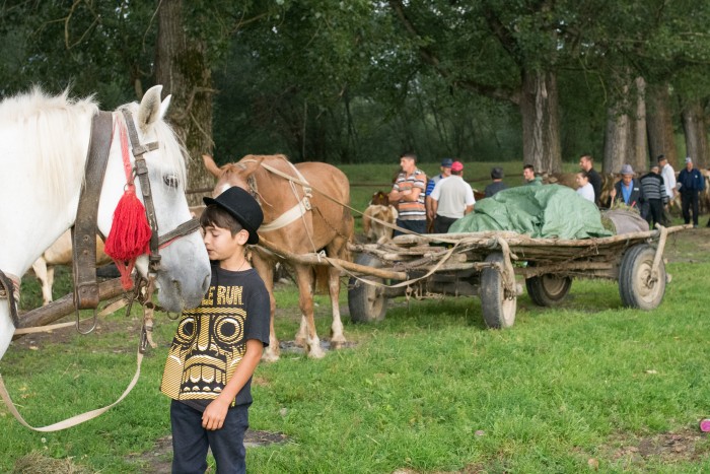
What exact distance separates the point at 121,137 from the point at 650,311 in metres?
7.62

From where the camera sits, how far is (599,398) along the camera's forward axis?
5840mm

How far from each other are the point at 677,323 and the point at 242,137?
23.8m

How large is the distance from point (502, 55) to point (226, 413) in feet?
60.4

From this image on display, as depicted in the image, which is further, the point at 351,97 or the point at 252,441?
the point at 351,97

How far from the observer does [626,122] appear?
25031 mm

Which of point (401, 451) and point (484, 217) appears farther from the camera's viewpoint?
point (484, 217)

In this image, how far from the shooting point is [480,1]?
18.4 m

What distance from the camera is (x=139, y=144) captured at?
10.6ft

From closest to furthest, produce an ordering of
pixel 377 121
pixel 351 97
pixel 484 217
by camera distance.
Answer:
pixel 484 217 < pixel 351 97 < pixel 377 121

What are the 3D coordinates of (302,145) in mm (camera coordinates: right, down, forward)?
(-1939, -3388, 31859)

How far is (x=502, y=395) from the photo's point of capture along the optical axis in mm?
5867

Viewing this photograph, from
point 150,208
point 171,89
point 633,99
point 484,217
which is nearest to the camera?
point 150,208

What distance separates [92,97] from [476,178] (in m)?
25.4

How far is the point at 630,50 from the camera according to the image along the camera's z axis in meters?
18.8

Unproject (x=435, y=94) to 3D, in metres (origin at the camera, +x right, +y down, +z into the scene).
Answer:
(1.96, -3.46, 20.89)

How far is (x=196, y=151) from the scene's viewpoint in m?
13.4

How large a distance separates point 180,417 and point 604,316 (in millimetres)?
6418

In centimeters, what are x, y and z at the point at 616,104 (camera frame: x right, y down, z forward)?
(638, -324, 2095)

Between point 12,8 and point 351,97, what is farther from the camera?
point 351,97

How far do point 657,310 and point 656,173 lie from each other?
462 inches

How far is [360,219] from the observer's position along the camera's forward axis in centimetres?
2166

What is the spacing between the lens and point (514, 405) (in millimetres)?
5637
